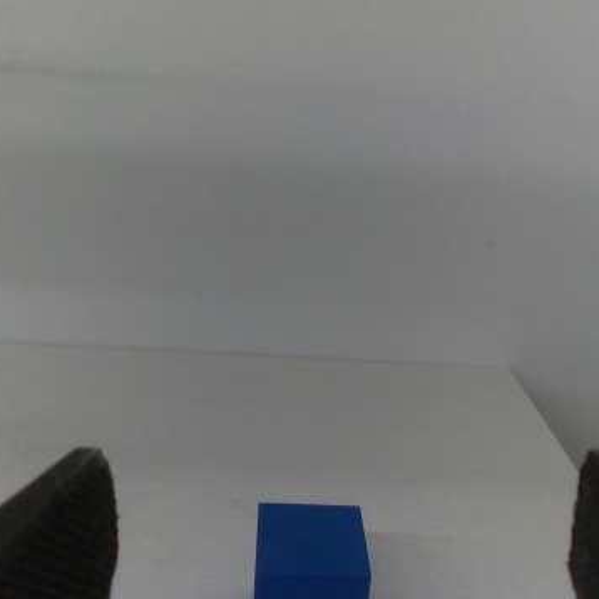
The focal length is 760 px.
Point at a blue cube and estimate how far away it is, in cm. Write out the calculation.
Pixel: (312, 534)
Opposite edges: (256, 551), (367, 551)
Size in the image = 367 - 256 = 111 px
Physical size ~ 5.0 cm
Depth = focal length * physical size / size in the image = 760 * 5.0 / 111 = 34.2 cm
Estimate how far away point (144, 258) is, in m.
0.647
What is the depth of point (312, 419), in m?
0.567
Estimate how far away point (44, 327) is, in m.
0.663
